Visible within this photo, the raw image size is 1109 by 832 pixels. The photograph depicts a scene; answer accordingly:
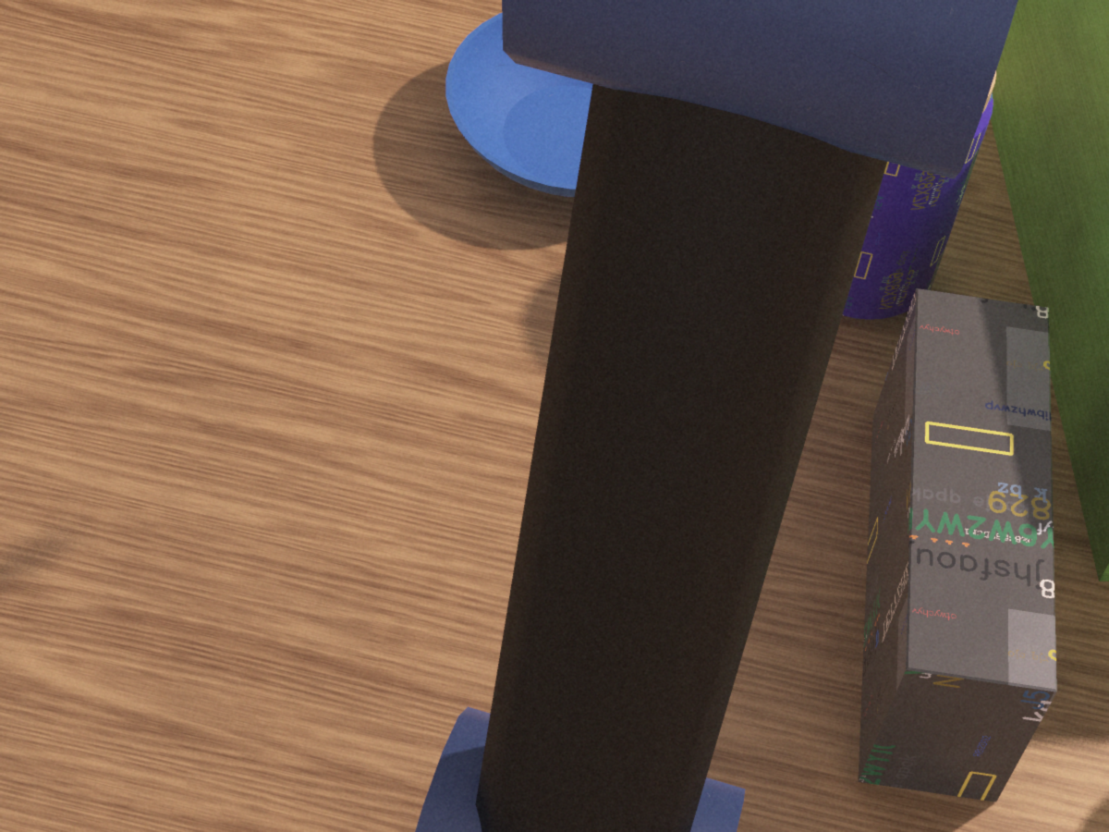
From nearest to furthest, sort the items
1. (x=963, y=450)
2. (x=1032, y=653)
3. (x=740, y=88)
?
(x=740, y=88)
(x=1032, y=653)
(x=963, y=450)

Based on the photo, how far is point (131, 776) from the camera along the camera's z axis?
0.869m

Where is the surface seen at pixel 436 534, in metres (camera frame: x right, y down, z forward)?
(-0.052, 0.052, 0.948)

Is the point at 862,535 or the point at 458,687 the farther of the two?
the point at 862,535

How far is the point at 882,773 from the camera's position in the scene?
2.900 ft

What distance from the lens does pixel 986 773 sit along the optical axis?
0.873 m

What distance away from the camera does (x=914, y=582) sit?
2.754ft

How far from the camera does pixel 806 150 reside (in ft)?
1.488

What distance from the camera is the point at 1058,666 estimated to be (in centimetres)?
93.4

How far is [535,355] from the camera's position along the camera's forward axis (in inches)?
39.84

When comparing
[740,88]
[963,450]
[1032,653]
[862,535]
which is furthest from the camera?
[862,535]

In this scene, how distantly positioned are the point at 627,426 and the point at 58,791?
431 millimetres

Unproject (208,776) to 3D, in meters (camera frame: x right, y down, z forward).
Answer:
(-0.140, 0.146, 0.871)

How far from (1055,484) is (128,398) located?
16.79 inches

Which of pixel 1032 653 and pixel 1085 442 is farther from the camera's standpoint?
pixel 1085 442

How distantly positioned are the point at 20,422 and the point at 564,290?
507mm

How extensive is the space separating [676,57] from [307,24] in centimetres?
72.7

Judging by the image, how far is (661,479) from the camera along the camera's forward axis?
0.526 meters

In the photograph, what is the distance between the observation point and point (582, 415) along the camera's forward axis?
52.9 centimetres

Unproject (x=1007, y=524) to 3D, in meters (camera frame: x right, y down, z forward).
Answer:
(0.181, 0.043, 0.859)

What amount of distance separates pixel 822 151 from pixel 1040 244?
24.32 inches

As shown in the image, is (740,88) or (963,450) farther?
(963,450)

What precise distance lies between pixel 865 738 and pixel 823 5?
1.730 feet
